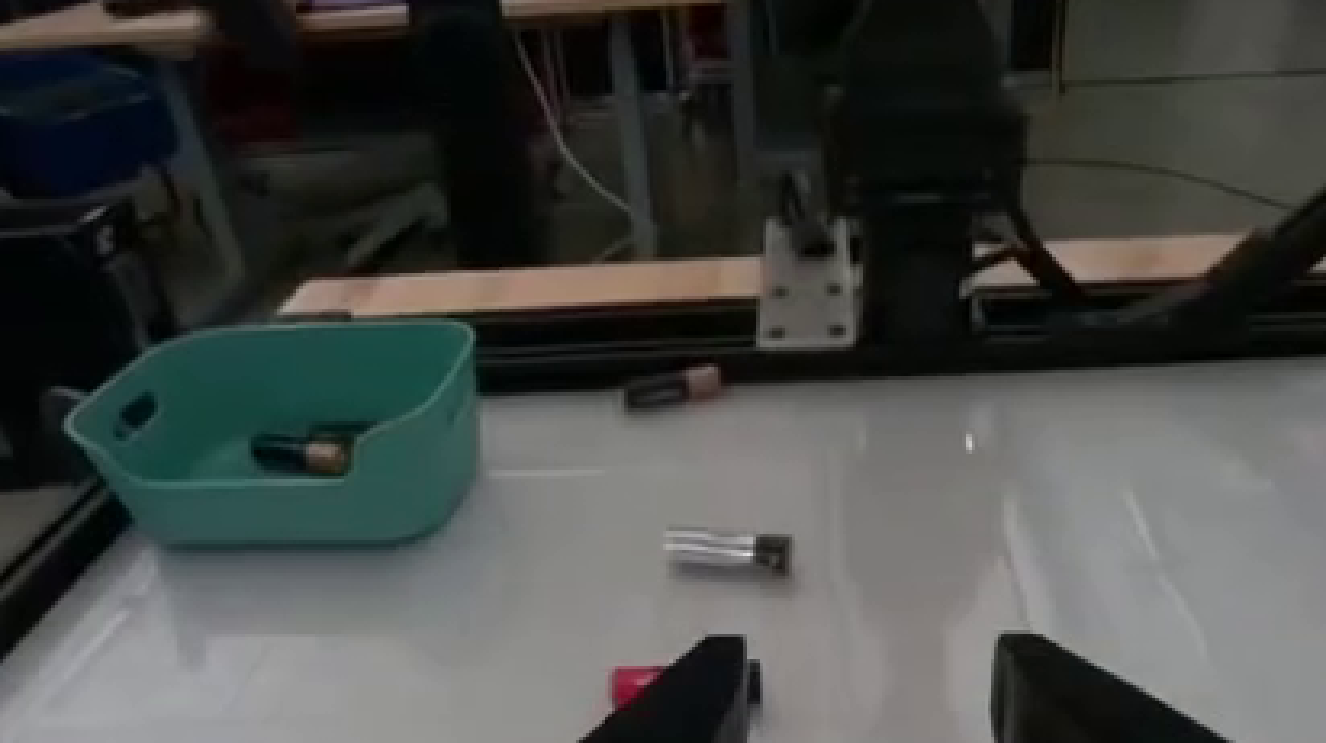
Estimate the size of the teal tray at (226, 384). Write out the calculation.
Physical size ≈ 15.9 cm
Edges: (79, 441), (478, 429)
Apparent size = √((478 - 79)² + (441 - 429)²) = 399 px
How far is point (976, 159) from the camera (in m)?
0.466
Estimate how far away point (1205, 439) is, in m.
0.454
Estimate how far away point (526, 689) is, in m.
0.353
